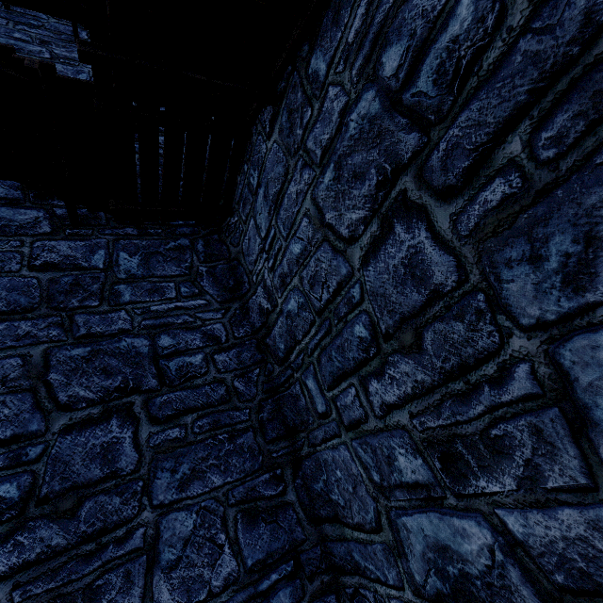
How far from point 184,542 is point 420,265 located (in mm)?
3434

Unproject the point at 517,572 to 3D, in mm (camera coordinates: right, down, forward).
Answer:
(1190, 1491, 1659)

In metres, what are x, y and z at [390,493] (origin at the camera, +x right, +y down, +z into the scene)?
(0.73, 1.57, 2.48)

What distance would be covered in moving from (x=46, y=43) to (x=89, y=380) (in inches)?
320

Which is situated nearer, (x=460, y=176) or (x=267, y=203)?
(x=460, y=176)

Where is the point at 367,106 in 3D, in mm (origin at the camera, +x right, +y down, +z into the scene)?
(485, -1420, 2201)

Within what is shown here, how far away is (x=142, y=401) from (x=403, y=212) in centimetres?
347

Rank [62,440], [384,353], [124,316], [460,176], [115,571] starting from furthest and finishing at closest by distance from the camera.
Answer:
[124,316], [62,440], [115,571], [384,353], [460,176]

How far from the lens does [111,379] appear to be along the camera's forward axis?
11.7 feet

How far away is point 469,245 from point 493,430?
40.9 inches

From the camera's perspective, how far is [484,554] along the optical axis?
182cm

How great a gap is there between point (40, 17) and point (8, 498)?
1040cm

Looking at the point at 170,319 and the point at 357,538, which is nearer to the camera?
the point at 357,538

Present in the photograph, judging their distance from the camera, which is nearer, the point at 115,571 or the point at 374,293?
the point at 374,293

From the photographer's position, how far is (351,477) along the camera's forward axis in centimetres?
293

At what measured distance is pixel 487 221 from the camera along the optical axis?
1583mm

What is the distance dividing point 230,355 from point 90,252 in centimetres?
251

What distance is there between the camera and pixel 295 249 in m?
3.36

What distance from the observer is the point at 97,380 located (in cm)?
350

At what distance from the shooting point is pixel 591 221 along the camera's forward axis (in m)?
1.24

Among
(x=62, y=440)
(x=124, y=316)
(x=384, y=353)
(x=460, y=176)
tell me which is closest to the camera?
(x=460, y=176)

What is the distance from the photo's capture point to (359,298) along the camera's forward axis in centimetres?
253

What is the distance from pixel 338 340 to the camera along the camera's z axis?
9.36ft
